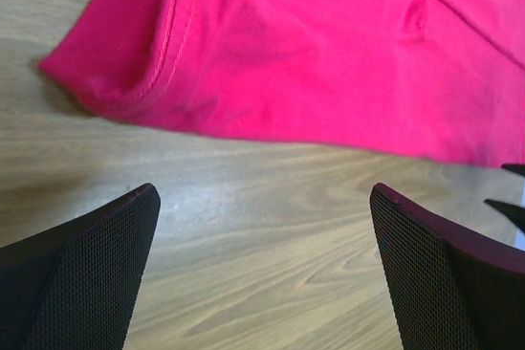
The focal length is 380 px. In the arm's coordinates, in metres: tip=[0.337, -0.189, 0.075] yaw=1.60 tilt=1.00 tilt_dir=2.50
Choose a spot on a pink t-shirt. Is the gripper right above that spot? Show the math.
Pink t-shirt: at (382, 32)
Going straight down, the gripper lands at: (184, 170)
Offset right in the image ≈ 0.163 m
Offset up in the image ≈ 0.082 m
Image right, in the arm's axes = (cos(yaw), sin(yaw)) = (cos(1.60), sin(1.60)) = (-0.029, 1.000)
Image up, in the arm's axes = (-sin(yaw), cos(yaw)) = (-1.000, -0.029)
Move = offset right * image right + offset up * image up = 0.163 * (-0.029, 1.000) + 0.082 * (-1.000, -0.029) = (-0.087, 0.161) m
Goal = tip + move = (0.337, -0.189) + (-0.087, 0.161) = (0.250, -0.028) m
Distance to move = sqrt((-0.087)^2 + 0.161^2) = 0.183 m
Lined up (within 0.02 m)? 0.183 >= 0.02, so no
